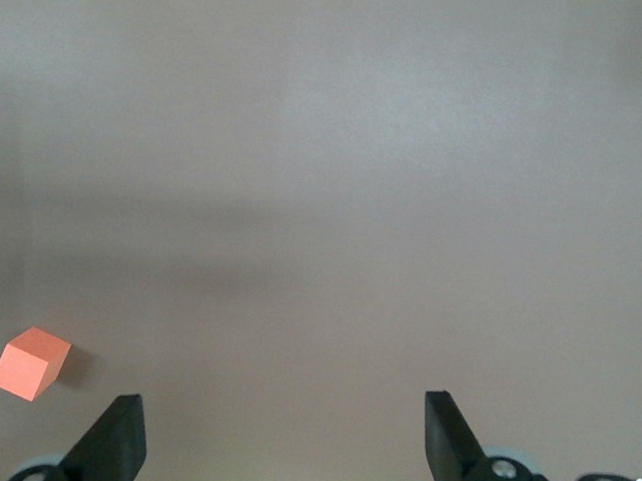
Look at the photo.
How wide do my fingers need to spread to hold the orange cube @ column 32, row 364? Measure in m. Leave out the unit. 0.077
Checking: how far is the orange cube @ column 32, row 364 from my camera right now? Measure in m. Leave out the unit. 0.629
